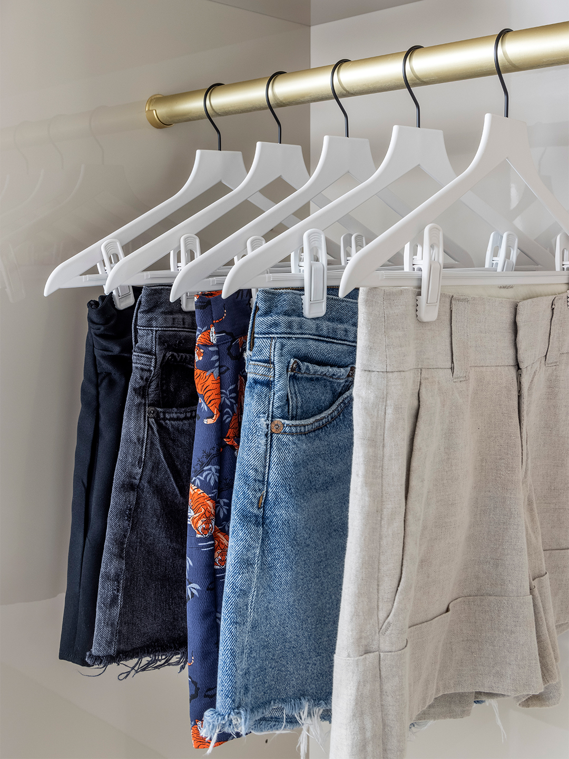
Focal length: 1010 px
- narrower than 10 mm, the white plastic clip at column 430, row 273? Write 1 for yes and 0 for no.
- 0
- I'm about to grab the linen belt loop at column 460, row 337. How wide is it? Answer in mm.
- 12 mm.
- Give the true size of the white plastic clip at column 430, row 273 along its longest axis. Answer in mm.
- 72 mm.
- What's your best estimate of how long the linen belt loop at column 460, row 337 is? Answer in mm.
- 66 mm.
